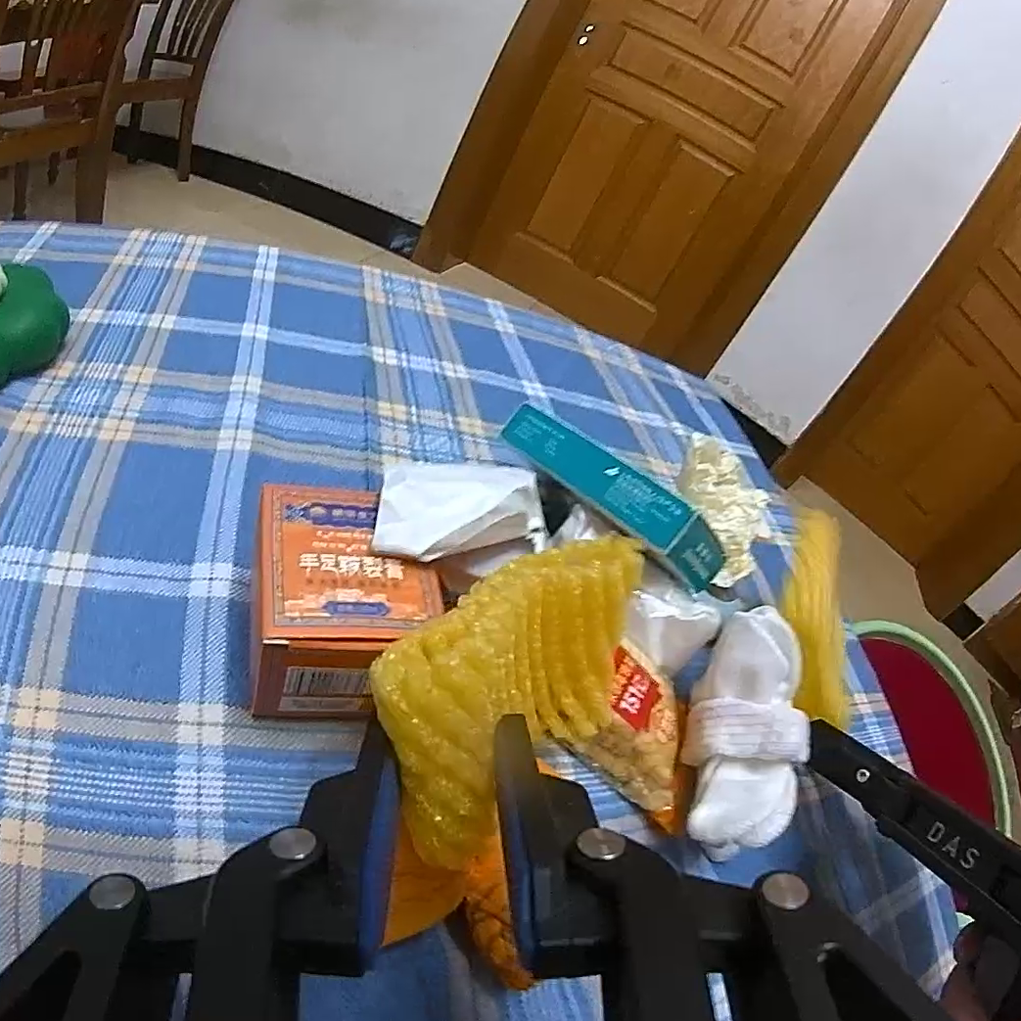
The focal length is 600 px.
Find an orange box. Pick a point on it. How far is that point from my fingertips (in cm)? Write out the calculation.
Where the fingertips would meet: pixel (454, 732), depth ~ 13.1 cm
Orange box: pixel (329, 601), depth ~ 13.5 cm
Forward = object depth - fingertip depth = 13.5 - 13.1 = 0.4 cm
Right of the fingertips ~ -2.8 cm
Down from the fingertips ~ -2.9 cm
Straight-line distance = sqrt(forward**2 + right**2 + down**2) = sqrt(0.4**2 + (-2.8)**2 + (-2.9)**2) = 4.1 cm
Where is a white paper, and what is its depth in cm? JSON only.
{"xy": [439, 508], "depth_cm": 15.2}
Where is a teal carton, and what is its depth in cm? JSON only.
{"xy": [618, 490], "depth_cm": 19.7}
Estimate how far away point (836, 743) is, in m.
0.186
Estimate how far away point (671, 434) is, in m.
0.354
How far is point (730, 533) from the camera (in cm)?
24.2
